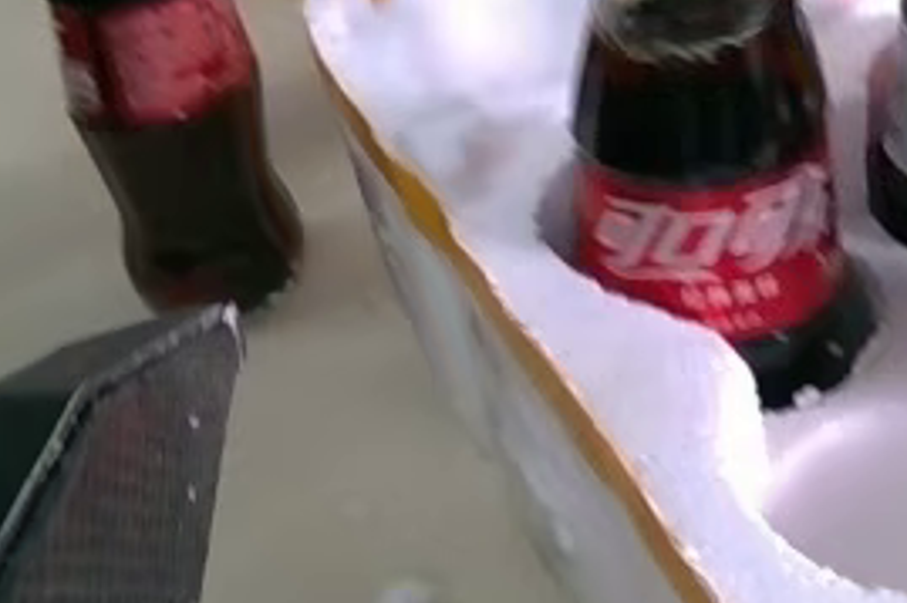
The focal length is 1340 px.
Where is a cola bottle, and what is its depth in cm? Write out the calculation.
Position in the image: (703, 197)
Endpoints: (577, 97), (812, 51)
Apparent span = sqrt((812 - 577)^2 + (97 - 51)^2) = 239 px
Real span ≈ 4.2 cm
Depth = focal length * real span / apparent span = 1340 * 4.2 / 239 = 23.5 cm
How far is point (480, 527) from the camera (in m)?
0.324
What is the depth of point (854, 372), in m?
0.262
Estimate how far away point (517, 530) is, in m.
0.321
